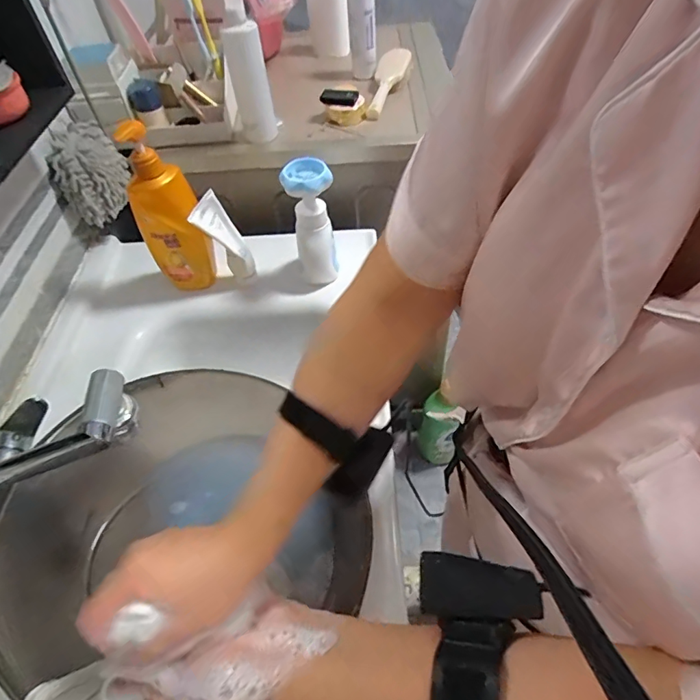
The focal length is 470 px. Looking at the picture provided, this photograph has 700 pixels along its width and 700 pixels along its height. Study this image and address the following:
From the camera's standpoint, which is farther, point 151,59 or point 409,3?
point 409,3

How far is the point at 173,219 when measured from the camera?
2.213 ft

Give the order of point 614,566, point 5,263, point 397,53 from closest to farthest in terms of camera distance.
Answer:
point 614,566 < point 5,263 < point 397,53

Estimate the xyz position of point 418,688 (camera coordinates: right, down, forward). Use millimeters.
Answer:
(38, 186, 260)

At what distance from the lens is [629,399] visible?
221mm

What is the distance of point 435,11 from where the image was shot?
1.804 m

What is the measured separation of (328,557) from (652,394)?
0.447 m

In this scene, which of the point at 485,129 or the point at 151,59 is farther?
the point at 151,59

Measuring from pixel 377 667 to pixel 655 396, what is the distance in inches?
8.40

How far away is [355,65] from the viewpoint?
1.000 meters

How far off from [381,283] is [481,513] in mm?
235

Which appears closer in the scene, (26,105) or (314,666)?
(314,666)

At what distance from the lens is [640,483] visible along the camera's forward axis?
0.625ft

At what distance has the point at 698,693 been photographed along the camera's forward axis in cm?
19.8

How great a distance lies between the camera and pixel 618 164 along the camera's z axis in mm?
176

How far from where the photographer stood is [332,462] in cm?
36.3

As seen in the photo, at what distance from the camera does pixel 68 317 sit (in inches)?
28.80

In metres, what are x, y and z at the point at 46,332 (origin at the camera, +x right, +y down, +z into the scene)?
(-0.449, -0.026, 0.700)

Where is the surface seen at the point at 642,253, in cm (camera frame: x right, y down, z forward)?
(11.1, -3.7, 17.9)

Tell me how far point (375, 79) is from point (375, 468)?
0.842 m

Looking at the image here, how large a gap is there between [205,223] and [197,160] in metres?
0.212

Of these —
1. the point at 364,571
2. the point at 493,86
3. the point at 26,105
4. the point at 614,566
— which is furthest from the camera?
the point at 26,105

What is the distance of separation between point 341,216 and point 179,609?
0.733m
